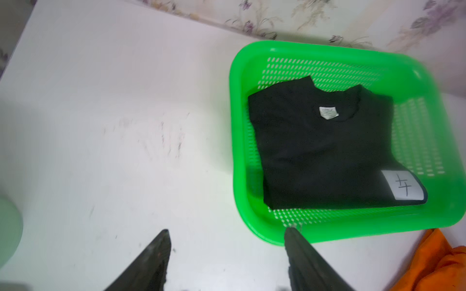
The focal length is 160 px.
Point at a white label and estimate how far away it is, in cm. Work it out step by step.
Position in the image: (406, 190)
Opposite edges: (402, 170), (402, 199)
Size in pixels = 199 − 170 = 29 px
True size ≈ 5.0 cm
Distance = focal length × true size ÷ size in pixels = 160 × 5.0 ÷ 29 = 27.6 cm
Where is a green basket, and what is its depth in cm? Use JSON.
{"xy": [267, 63], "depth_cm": 25.9}
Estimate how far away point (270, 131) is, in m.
0.295
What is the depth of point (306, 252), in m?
0.074
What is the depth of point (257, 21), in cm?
35.8
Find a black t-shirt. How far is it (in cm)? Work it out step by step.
Position in the image: (324, 133)
Opposite edges: (333, 91), (341, 208)
Size in pixels = √((341 − 333)² + (208 − 91)²) = 117 px
True size ≈ 20.9 cm
Distance = focal length × true size ÷ size in pixels = 160 × 20.9 ÷ 117 = 28.6 cm
